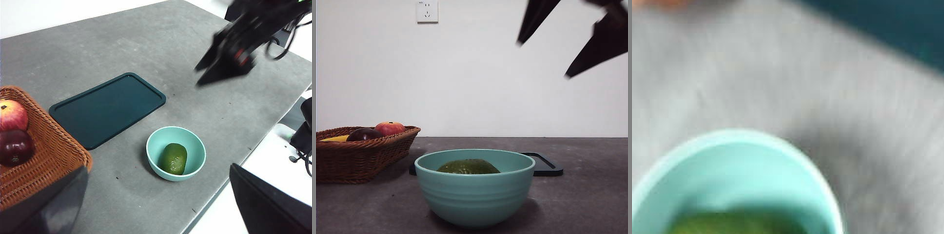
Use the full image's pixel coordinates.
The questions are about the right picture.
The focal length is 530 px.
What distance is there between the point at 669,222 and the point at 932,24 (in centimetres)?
18.1

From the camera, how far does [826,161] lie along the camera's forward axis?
30.2 centimetres

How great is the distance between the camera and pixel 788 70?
32.9cm

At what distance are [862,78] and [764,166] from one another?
7.7 centimetres

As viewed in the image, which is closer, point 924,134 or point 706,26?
point 924,134

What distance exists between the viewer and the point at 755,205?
303 millimetres

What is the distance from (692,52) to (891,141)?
0.150 m

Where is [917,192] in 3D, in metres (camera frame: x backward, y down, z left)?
(-0.276, 0.041, -0.068)

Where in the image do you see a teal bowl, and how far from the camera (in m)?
(722,179), 0.295 m

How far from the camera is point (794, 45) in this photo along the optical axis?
0.333 meters

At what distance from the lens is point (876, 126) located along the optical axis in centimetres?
29.6

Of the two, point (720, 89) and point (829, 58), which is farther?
point (720, 89)

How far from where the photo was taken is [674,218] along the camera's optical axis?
29.0 centimetres

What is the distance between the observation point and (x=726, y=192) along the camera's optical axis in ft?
0.986

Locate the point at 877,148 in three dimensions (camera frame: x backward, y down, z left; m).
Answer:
(-0.292, 0.017, -0.049)

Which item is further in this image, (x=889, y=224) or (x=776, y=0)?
(x=776, y=0)

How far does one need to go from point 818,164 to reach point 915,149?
56 millimetres

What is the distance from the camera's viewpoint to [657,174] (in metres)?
0.277
